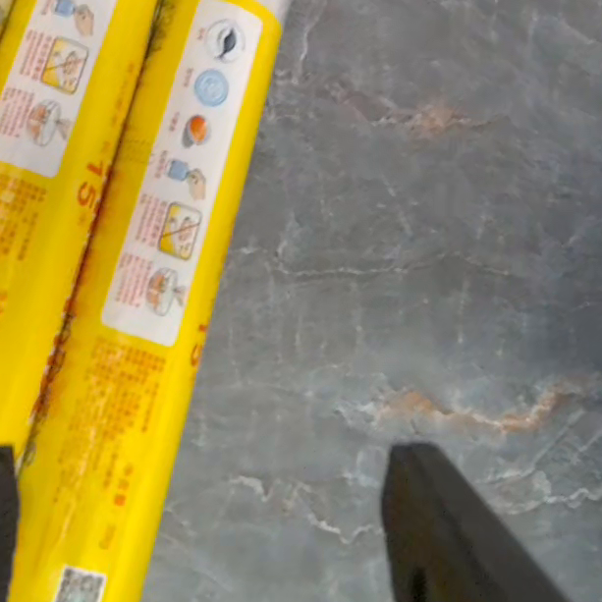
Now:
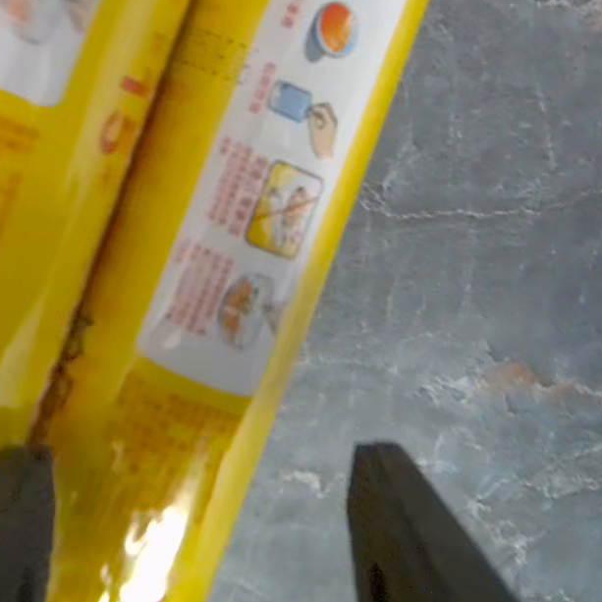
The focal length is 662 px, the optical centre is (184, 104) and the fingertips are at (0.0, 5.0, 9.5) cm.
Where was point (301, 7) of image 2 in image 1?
[178, 119]
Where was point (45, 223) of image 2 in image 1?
[51, 238]
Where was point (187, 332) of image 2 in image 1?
[129, 306]
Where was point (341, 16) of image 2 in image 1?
[200, 122]
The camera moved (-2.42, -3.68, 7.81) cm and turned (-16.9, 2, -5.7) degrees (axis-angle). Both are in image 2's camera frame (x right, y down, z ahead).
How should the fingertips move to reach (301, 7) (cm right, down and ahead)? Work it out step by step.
In image 1: (178, 119)
Lens distortion: small
Without the rotation = (178, 119) rotated by (16.9, -2, 5.7) degrees = (163, -83)
Parallax in x = 163 − 301 = -138 px
Pixels from centre = 163 − 184 = -21 px
Depth = (focal length × move right − pixels from centre × move ahead) / parallax = (662 × (-2.42) − (-21) × 7.81) / (-138) = (-1602.04 − (-164.01)) / (-138) = -1438.03 / (-138) = 10.4 cm
Right of the camera = (x − centre x) × depth / focal length = (301 − 184) × 10.4 / 662 = 1.8 cm
Down from the camera = (y − centre y) × depth / focal length = (7 − 104) × 10.4 / 662 = -1.5 cm
From the fingertips = (right, down, depth) − fingertips = (1.8, -1.5, 10.4) − (0.0, 5.0, 9.5) = (1.8, -6.5, 0.9) cm
Would the fingertips close on that exact spot? no
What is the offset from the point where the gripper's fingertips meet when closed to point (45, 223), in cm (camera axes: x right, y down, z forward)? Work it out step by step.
In image 1: (51, 238)
Lens distortion: small
Without the rotation = (51, 238) rotated by (16.9, -2, 5.7) degrees = (26, 26)
Parallax in y = 26 − 223 = -197 px
Pixels from centre = 26 − 104 = -78 px
Depth = (focal length × move down − pixels from centre × move ahead) / parallax = (662 × (-3.68) − (-78) × 7.81) / (-197) = (-2436.16 − (-609.18)) / (-197) = -1826.98 / (-197) = 9.3 cm
Right of the camera = (x − centre x) × depth / focal length = (45 − 184) × 9.3 / 662 = -2.0 cm
Down from the camera = (y − centre y) × depth / focal length = (223 − 104) × 9.3 / 662 = 1.7 cm
From the fingertips = (right, down, depth) − fingertips = (-2.0, 1.7, 9.3) − (0.0, 5.0, 9.5) = (-2.0, -3.3, -0.2) cm
Would the fingertips close on that exact spot? no
